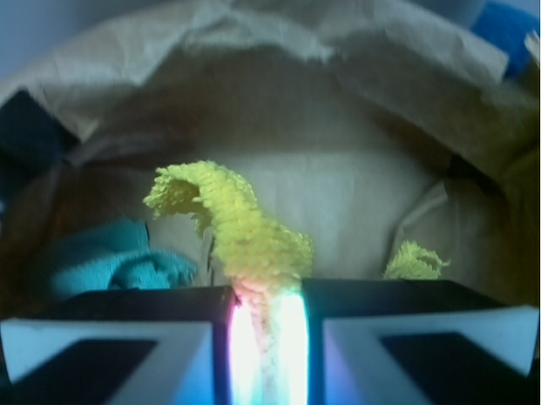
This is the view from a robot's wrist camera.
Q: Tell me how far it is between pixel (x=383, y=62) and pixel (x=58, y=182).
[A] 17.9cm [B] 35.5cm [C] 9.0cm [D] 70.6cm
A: A
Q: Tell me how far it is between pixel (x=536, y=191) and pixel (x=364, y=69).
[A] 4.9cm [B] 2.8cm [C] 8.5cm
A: C
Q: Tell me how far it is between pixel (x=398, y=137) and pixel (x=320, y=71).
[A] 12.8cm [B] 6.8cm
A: B
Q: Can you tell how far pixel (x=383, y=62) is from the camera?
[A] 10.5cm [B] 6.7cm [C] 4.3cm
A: A
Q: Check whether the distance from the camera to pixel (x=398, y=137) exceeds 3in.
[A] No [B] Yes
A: B
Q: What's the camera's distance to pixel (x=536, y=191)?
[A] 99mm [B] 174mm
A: A
